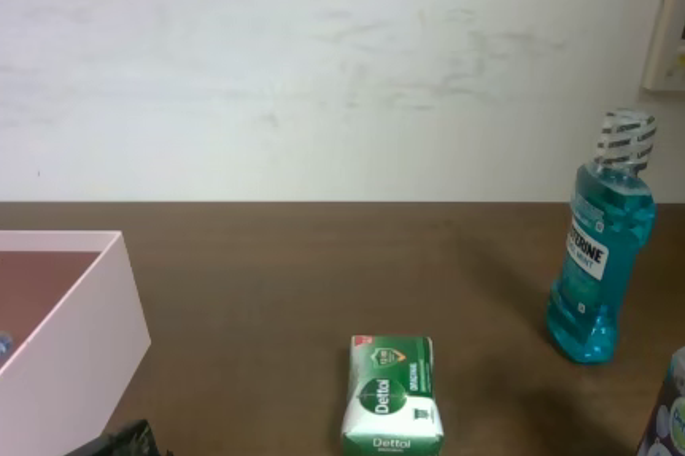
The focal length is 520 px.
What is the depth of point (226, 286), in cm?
44.9
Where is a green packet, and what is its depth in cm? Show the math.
Location: (390, 420)
Edges: (348, 398), (433, 398)
Apparent size = 433 − 348 = 85 px
True size ≈ 4.9 cm
Distance = focal length × true size / apparent size = 520 × 4.9 / 85 = 30.0 cm
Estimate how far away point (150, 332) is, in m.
0.388
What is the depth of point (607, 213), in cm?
32.9
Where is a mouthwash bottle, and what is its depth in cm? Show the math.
Location: (612, 205)
Edges: (579, 361), (634, 111)
Apparent size = √((634 − 579)² + (361 − 111)²) = 256 px
True size ≈ 17.6 cm
Distance = focal length × true size / apparent size = 520 × 17.6 / 256 = 35.8 cm
